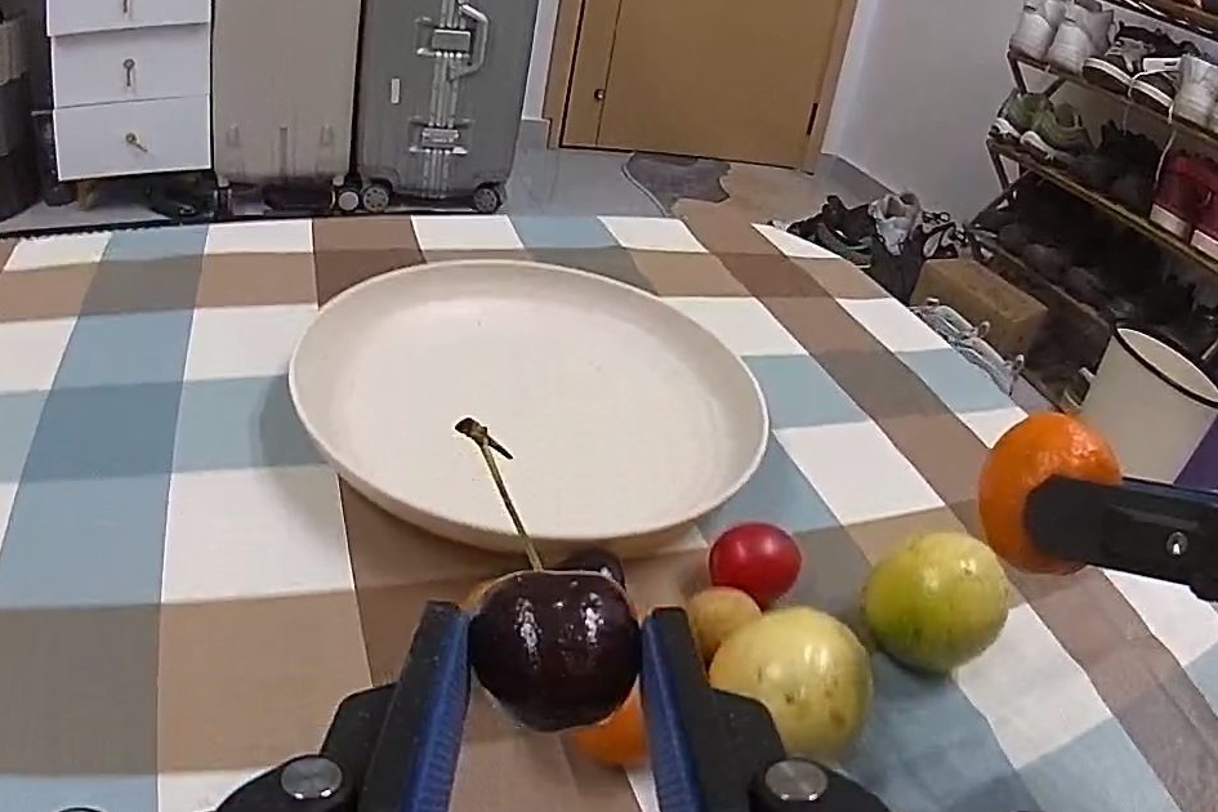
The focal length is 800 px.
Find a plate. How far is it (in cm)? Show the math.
Location: (628, 420)
Endpoints: (292, 397), (766, 411)
Span in pixels = √((766 − 292)² + (411 − 397)²) = 474 px
Actual span ≈ 21.7 cm
Depth = focal length × actual span / span in pixels = 800 × 21.7 / 474 = 36.6 cm
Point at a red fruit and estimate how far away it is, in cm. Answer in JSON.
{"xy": [757, 560], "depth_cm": 29.0}
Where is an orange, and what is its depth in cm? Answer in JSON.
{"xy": [1051, 444], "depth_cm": 14.0}
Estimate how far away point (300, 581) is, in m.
0.28
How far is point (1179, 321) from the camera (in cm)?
131.5
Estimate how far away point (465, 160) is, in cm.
177.4
